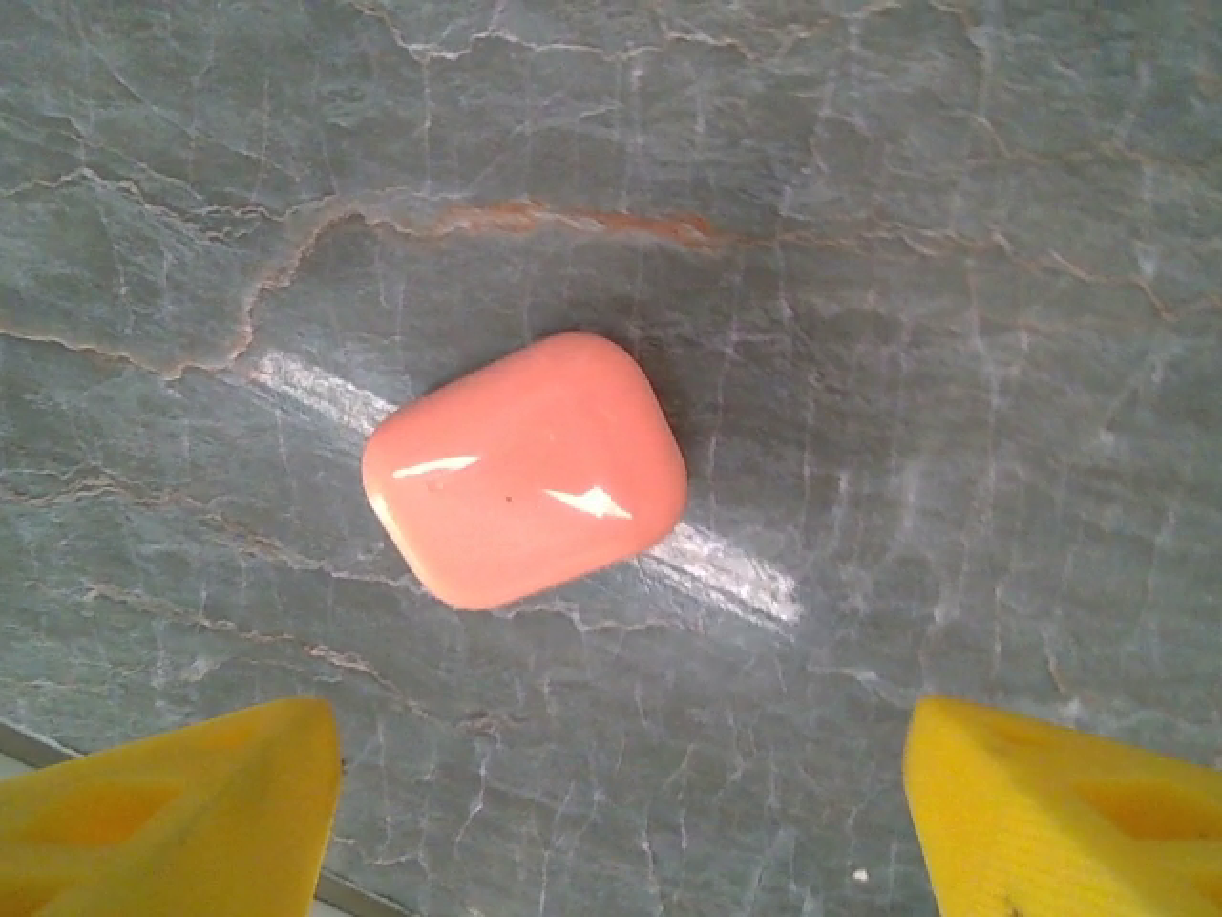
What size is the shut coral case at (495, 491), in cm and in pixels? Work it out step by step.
Physical span ≈ 5.8 cm
Edge pixels: (394, 541), (662, 410)
Span in the image = sqrt((662 - 394)^2 + (541 - 410)^2) = 298 px
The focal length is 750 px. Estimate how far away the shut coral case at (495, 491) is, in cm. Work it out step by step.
Depth = focal length * physical span / span in the image = 750 * 5.8 / 298 = 14.6 cm
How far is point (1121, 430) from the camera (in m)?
0.138
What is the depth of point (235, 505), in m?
0.169
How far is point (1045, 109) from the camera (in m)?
0.124
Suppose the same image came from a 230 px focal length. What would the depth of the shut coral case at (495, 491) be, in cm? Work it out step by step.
Depth = focal length * physical span / span in the image = 230 * 5.8 / 298 = 4.5 cm
